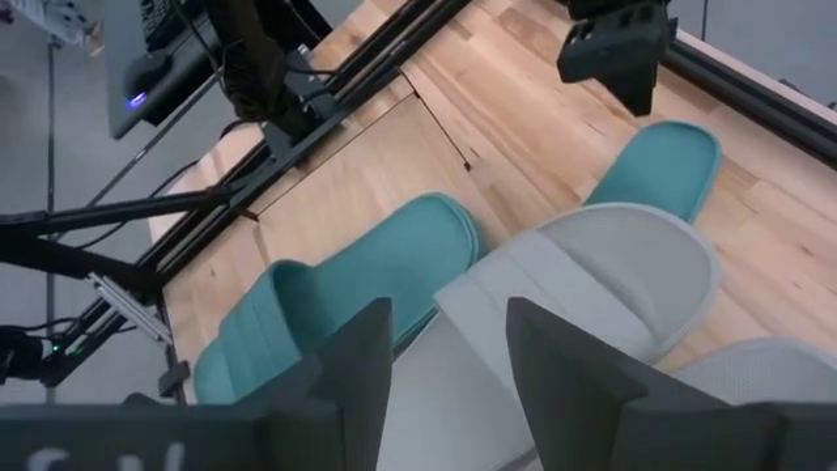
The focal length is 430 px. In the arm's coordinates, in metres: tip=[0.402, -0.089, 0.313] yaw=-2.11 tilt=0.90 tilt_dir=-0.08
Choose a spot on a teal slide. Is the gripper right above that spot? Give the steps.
Teal slide: at (423, 246)
Spot straight below the gripper: (610, 392)
Gap right in the image ≈ -0.085 m
Gap up in the image ≈ 0.088 m
Image right, in the arm's axes = (cos(yaw), sin(yaw)) = (cos(-2.11), sin(-2.11)) = (-0.513, -0.858)
Image up, in the arm's axes = (-sin(yaw), cos(yaw)) = (0.858, -0.513)
Move = gap right × image right + gap up × image up = -0.085 × (-0.513, -0.858) + 0.088 × (0.858, -0.513) = (0.119, 0.028) m
Target = tip + move = (0.402, -0.089) + (0.119, 0.028) = (0.521, -0.061) m
Length of the move = √(0.119² + 0.028²) = 0.122 m
Lined up (within 0.02 m)? 0.122 ≥ 0.02, so no
